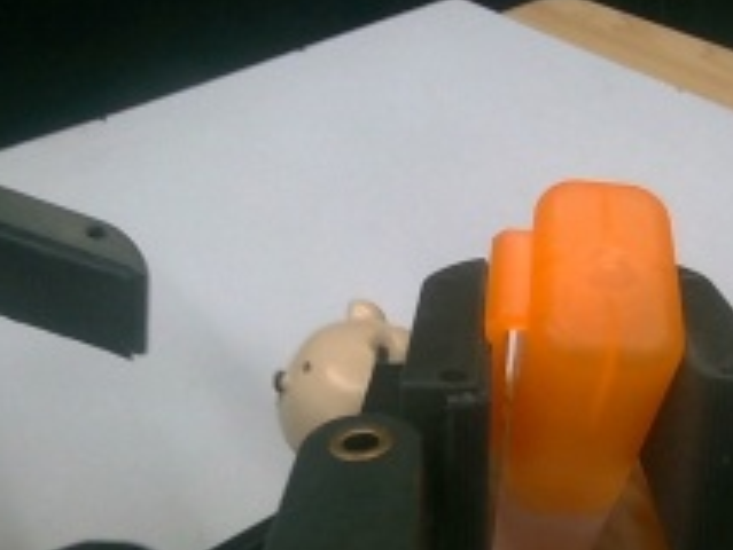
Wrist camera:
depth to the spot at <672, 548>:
0.078 m
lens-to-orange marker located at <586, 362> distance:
0.076 m
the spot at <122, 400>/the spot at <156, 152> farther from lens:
the spot at <156, 152>
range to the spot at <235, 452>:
0.243 m
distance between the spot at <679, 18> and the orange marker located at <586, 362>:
1.475 m
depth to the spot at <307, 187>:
0.359 m
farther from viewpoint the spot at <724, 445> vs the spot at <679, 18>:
the spot at <679, 18>
